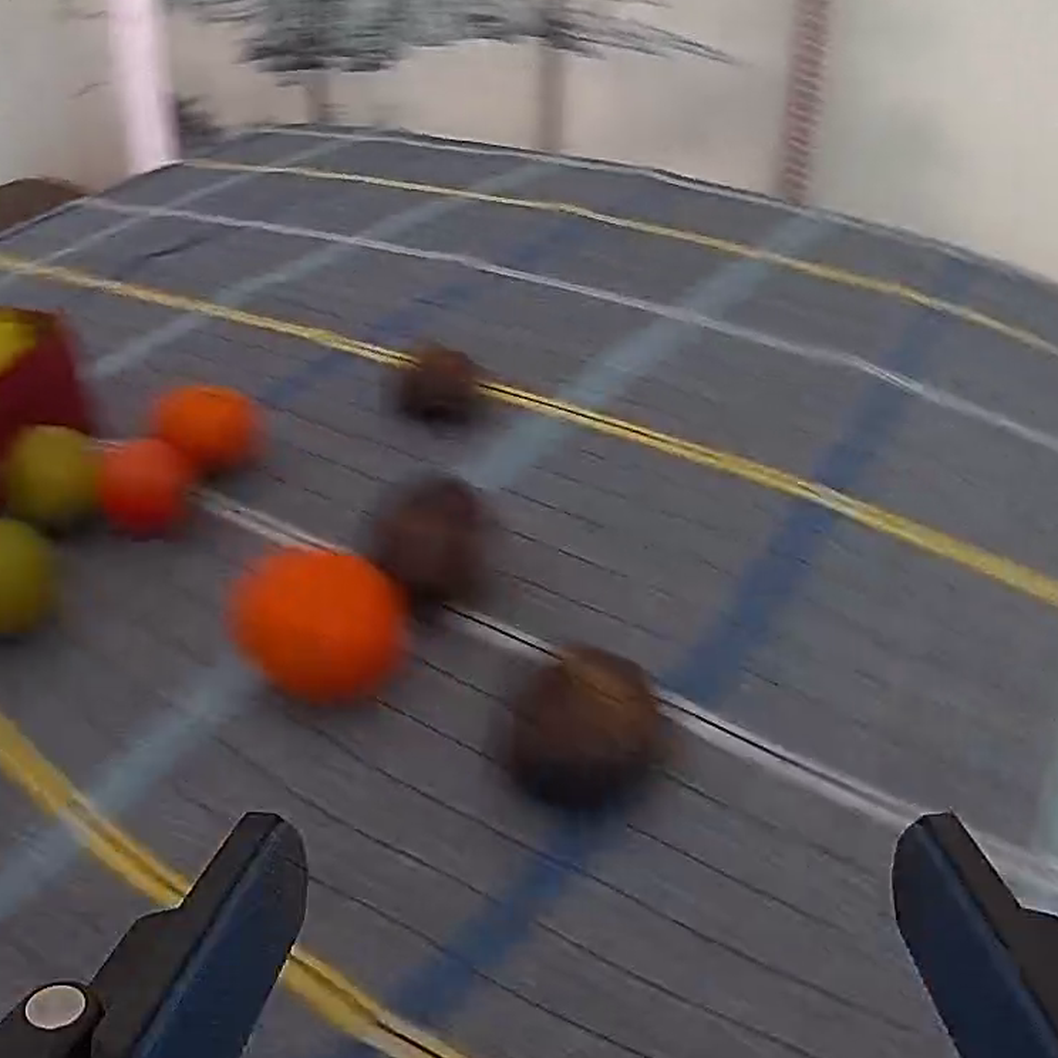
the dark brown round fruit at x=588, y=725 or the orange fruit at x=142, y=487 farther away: The orange fruit
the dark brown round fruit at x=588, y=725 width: 38mm
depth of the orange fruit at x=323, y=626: 201mm
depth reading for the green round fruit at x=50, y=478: 242mm
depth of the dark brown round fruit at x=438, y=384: 306mm
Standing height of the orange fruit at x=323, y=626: 31mm
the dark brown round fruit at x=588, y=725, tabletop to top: 24mm
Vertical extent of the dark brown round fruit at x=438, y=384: 22mm
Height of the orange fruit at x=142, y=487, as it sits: 28mm
